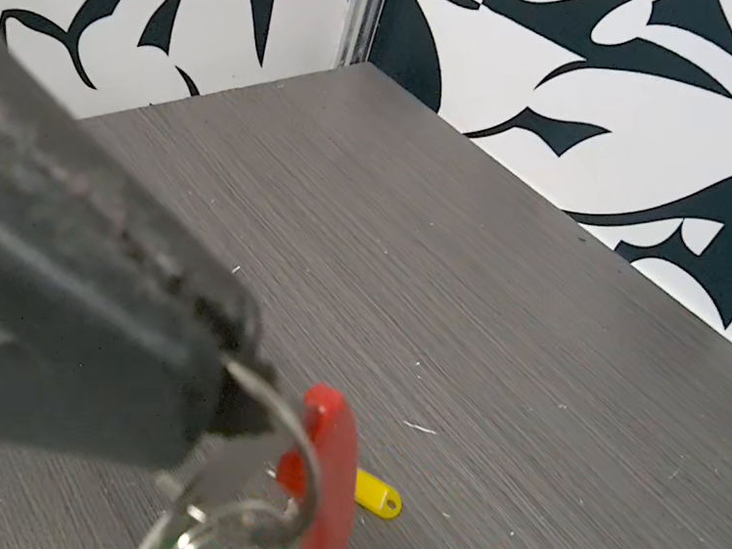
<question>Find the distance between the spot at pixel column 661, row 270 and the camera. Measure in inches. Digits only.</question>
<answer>28.8</answer>
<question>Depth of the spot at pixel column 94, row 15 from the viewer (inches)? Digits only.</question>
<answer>25.5</answer>
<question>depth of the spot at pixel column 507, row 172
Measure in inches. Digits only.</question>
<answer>30.9</answer>
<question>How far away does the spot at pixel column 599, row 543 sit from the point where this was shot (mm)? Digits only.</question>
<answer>466</answer>
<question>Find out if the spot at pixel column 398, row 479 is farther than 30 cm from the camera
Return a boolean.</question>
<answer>True</answer>
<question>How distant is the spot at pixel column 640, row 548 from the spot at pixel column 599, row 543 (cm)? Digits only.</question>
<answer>2.9</answer>
